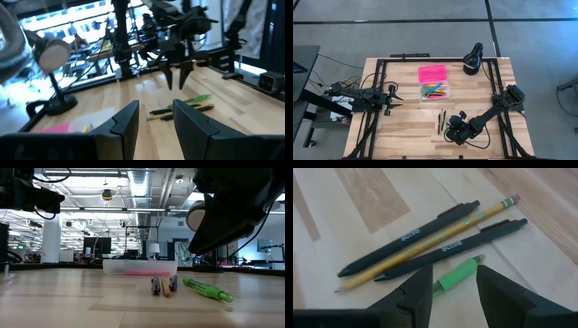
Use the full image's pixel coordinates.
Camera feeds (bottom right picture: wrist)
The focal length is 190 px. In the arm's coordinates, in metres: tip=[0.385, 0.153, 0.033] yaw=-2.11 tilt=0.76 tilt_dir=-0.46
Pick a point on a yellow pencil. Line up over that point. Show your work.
Yellow pencil: pixel (432, 241)
Spot straight below the gripper: (454, 284)
Offset right in the image ≈ -0.019 m
Offset up in the image ≈ 0.040 m
Image right, in the arm's axes = (cos(yaw), sin(yaw)) = (cos(-2.11), sin(-2.11)) = (-0.513, -0.858)
Image up, in the arm's axes = (-sin(yaw), cos(yaw)) = (0.858, -0.513)
Move = offset right × image right + offset up × image up = -0.019 × (-0.513, -0.858) + 0.040 × (0.858, -0.513) = (0.044, -0.004) m
Goal = tip + move = (0.385, 0.153) + (0.044, -0.004) = (0.429, 0.149) m
Distance to move = √(0.044² + (-0.004)²) = 0.044 m
Already lined up (within 0.02 m)? 0.044 ≥ 0.02, so no
